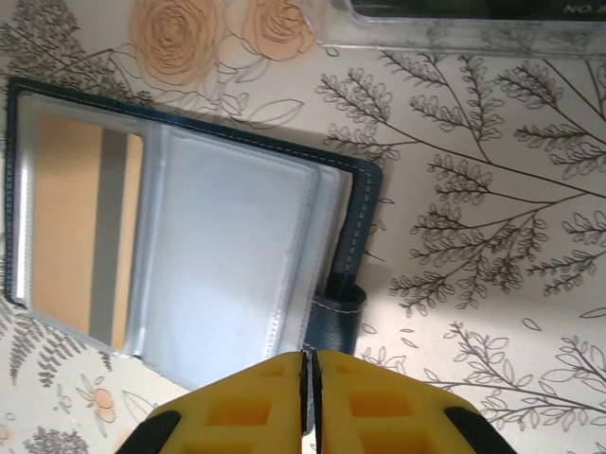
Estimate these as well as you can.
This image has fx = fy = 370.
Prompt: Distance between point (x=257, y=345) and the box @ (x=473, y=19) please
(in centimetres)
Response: Straight line: 12.1 cm.

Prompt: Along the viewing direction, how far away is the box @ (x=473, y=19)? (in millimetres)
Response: Around 104 mm.

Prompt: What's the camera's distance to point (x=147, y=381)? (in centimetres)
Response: Approximately 16.3 cm.

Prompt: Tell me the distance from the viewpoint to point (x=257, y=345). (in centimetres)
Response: Depth: 12.7 cm.

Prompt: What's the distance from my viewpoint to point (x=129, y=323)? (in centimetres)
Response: Point (x=129, y=323) sits about 14.6 cm away.

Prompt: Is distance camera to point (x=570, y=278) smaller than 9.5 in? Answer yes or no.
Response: Yes.

